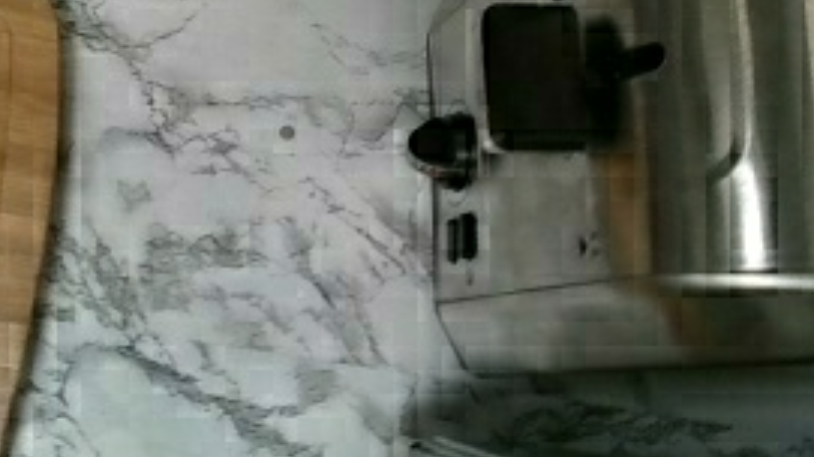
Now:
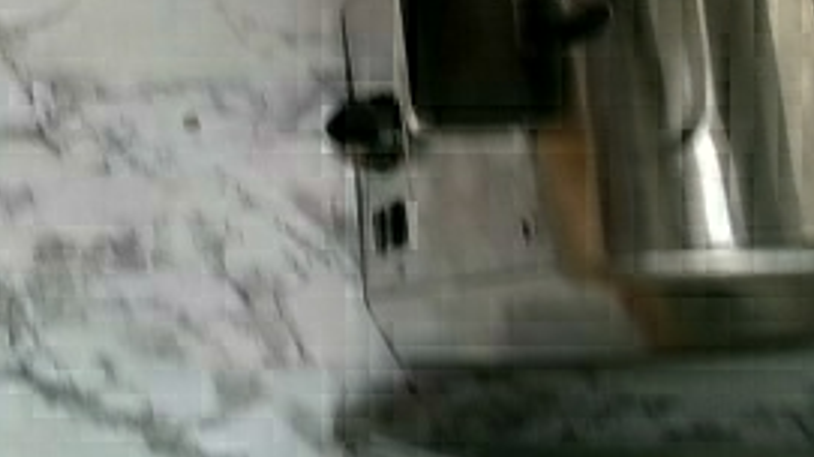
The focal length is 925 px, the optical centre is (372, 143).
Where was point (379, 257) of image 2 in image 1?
[451, 267]
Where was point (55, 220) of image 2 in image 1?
[166, 216]
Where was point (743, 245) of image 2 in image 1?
[775, 266]
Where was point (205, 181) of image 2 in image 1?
[297, 188]
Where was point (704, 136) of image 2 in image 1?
[745, 167]
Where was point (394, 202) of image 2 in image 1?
[467, 216]
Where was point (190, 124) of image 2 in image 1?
[287, 135]
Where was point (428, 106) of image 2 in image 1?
[500, 128]
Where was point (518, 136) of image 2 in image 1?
[579, 159]
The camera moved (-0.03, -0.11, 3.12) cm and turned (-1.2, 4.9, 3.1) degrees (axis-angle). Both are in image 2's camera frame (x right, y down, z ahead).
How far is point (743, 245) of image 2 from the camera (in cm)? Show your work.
Same point in image 1: (775, 266)
Lens distortion: small
Without the rotation = (775, 266) rotated by (1.2, -4.9, -3.1) degrees = (689, 224)
Disparity in x = 689 − 743 = -54 px
Pixels from centre = 689 − 372 = 317 px
Depth = (focal length × move right − pixels from centre × move ahead) ÷ disparity = (925 × (-0.03) − 317 × 3.12) ÷ (-54) = (-27.75 − 989.04) ÷ (-54) = -1016.79 ÷ (-54) = 18.8 cm
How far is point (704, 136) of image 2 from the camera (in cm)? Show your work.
Same point in image 1: (745, 167)
Lens distortion: small
Without the rotation = (745, 167) rotated by (1.2, -4.9, -3.1) degrees = (656, 130)
Disparity in x = 656 − 704 = -48 px
Pixels from centre = 656 − 372 = 284 px
Depth = (focal length × move right − pixels from centre × move ahead) ÷ disparity = (925 × (-0.03) − 284 × 3.12) ÷ (-48) = (-27.75 − 886.08) ÷ (-48) = -913.83 ÷ (-48) = 19.0 cm
